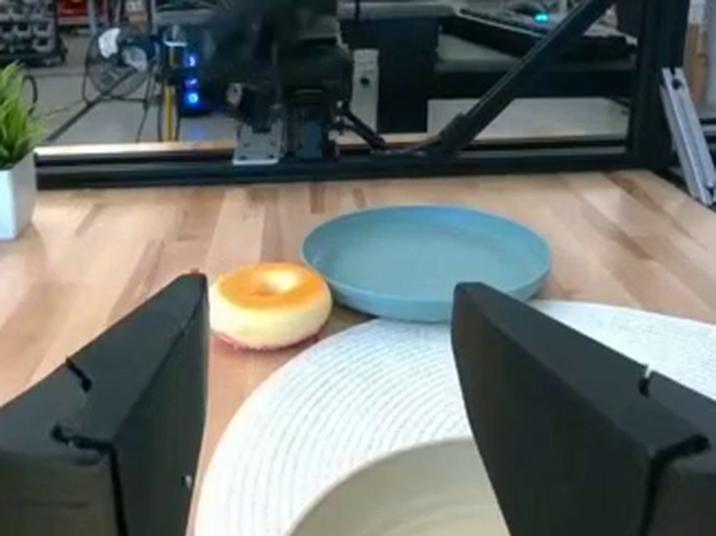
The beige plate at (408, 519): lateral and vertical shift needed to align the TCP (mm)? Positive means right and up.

(+43, -166)

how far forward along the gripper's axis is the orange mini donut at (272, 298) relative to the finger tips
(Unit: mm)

293

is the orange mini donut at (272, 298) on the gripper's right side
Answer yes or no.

No

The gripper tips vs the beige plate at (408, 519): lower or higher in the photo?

Higher

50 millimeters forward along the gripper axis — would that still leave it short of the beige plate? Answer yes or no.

Yes

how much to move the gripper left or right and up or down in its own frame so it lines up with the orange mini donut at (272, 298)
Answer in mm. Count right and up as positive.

(-13, -159)

